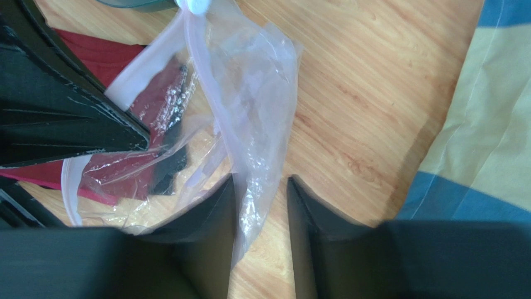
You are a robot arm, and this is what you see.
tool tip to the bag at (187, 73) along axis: 25.8cm
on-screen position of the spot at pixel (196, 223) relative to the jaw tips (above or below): below
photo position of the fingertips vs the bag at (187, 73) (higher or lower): lower
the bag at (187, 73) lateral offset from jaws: left: 11.2cm
